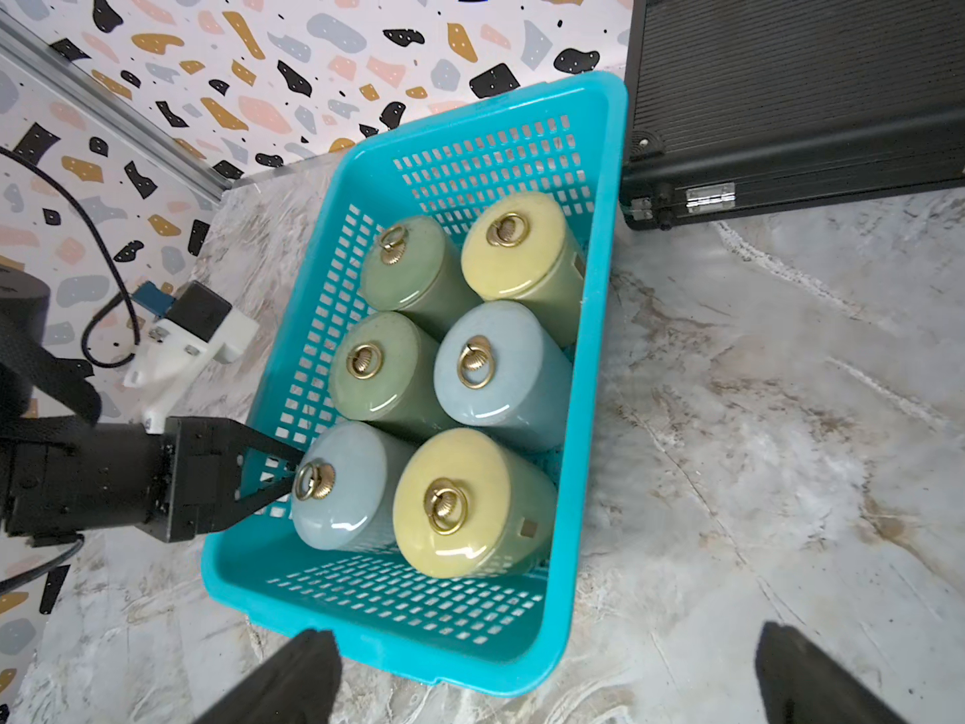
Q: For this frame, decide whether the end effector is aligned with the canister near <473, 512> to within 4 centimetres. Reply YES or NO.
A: NO
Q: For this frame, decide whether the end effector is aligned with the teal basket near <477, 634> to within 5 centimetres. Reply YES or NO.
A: NO
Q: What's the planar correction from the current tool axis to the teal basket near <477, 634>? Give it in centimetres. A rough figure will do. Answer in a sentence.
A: Aligning the claw with the teal basket near <477, 634> in gripper coordinates takes 4 centimetres to the left and 11 centimetres down.
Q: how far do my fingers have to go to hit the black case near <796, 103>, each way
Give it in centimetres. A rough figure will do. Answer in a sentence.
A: The fingertips need to go 15 centimetres to the right, 12 centimetres up and 27 centimetres forward.
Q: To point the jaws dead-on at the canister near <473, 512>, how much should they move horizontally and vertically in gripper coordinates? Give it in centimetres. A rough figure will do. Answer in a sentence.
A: In the end effector's frame, pointing the fingers straight at the canister near <473, 512> calls for a shift of 4 centimetres to the left and 7 centimetres down.
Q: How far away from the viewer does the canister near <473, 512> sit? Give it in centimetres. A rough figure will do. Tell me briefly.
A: Close to 24 centimetres.
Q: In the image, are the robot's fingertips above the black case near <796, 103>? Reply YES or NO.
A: NO.
